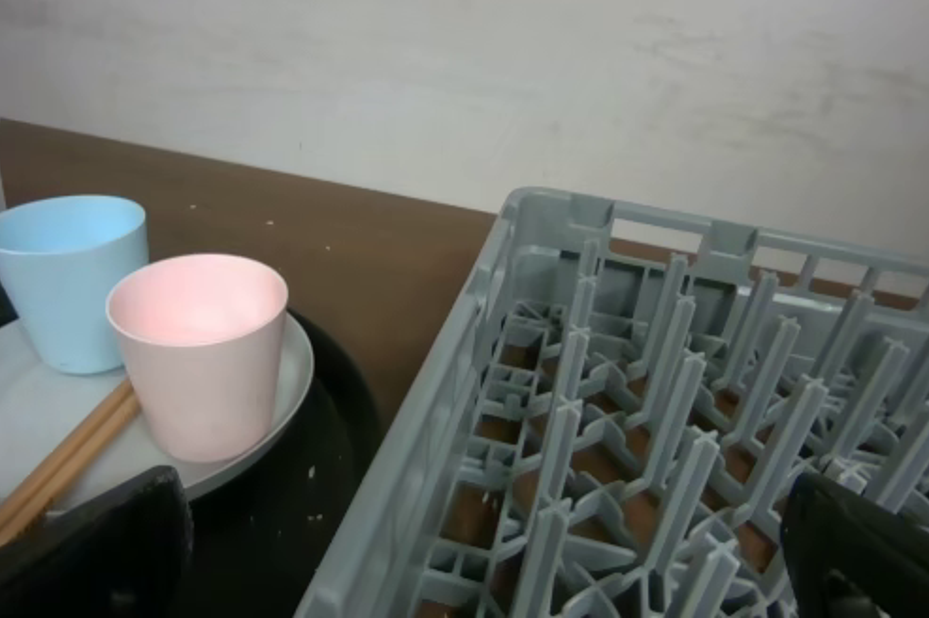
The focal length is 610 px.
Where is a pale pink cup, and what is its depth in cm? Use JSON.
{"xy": [195, 309], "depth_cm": 31.4}
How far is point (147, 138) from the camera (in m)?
0.701
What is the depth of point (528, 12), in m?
0.546
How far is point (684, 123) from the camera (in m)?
0.556
